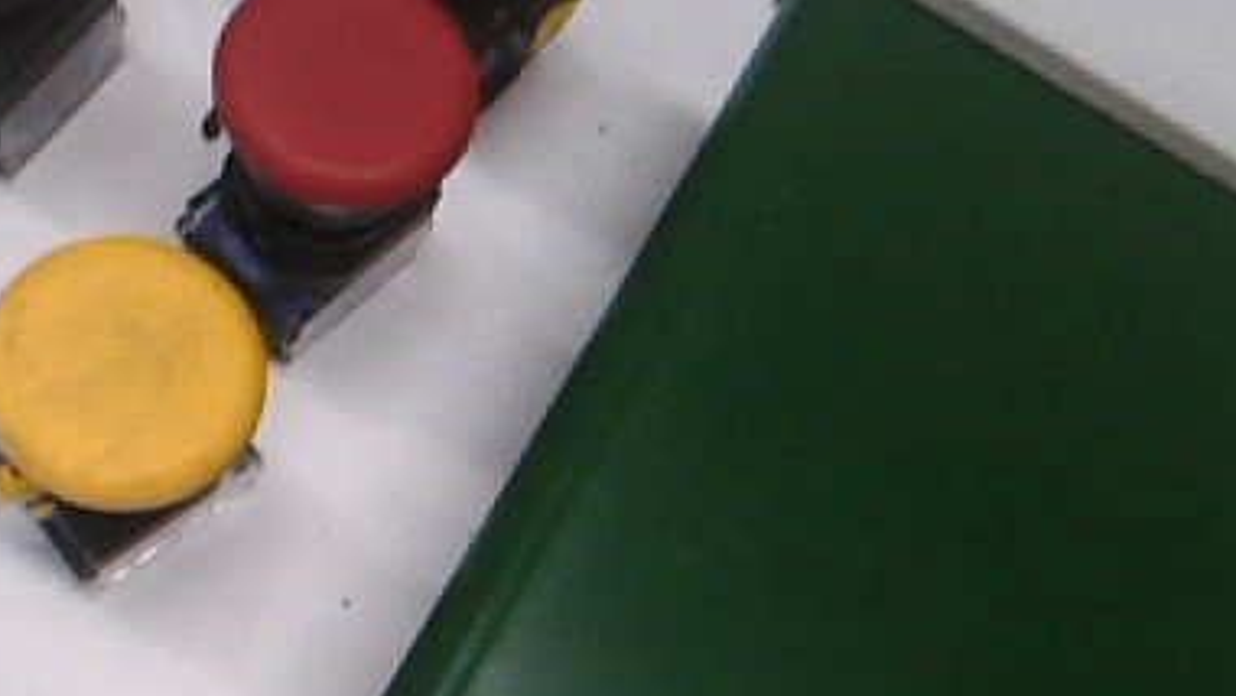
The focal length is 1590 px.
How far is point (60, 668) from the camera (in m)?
0.275
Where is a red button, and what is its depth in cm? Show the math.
Pixel: (346, 89)
Edges: (216, 86), (476, 86)
Size in the image = 476 − 216 = 260 px
True size ≈ 3.7 cm
Depth = focal length × true size / size in the image = 1590 × 3.7 / 260 = 22.6 cm
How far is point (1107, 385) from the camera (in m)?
0.242
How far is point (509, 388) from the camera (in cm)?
29.8
